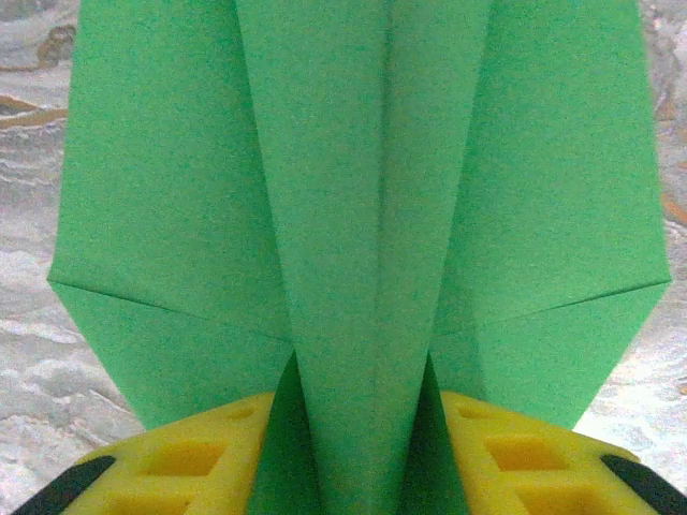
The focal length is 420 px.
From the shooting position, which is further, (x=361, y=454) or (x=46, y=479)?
(x=46, y=479)

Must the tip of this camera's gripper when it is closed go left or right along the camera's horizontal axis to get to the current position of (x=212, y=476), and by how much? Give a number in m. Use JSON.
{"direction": "left", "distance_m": 0.021}

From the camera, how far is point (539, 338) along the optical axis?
86 millimetres

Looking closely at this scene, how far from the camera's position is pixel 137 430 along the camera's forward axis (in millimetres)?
95

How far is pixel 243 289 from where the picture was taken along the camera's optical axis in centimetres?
8.7

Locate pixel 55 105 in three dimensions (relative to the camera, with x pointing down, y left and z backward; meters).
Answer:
(-0.032, 0.061, -0.087)

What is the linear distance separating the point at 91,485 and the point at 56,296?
49 millimetres

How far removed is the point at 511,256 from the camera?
85mm

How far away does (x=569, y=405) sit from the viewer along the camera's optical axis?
89mm

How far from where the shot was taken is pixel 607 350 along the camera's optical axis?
88mm

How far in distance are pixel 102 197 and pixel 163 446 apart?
51 millimetres

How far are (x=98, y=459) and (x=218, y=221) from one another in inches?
1.80

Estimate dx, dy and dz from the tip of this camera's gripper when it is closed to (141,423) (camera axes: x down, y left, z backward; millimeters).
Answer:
(2, 48, -1)

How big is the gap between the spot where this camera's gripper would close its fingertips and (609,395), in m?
0.057

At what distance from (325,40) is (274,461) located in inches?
2.59

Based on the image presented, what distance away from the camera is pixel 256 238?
8.5 centimetres

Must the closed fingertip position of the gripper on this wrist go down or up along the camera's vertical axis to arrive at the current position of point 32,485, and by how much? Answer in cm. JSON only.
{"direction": "down", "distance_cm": 1.7}

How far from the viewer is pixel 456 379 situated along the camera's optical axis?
0.087 meters

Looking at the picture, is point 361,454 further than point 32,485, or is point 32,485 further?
point 32,485

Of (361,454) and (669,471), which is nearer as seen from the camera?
(361,454)

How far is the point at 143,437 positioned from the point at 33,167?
0.202 feet

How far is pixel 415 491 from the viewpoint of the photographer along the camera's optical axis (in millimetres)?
77

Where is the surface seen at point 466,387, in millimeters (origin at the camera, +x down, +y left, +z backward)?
(27, -25, -88)

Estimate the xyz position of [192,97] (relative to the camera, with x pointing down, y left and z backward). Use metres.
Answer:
(-0.032, 0.031, -0.083)

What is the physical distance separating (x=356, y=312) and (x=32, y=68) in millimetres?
86
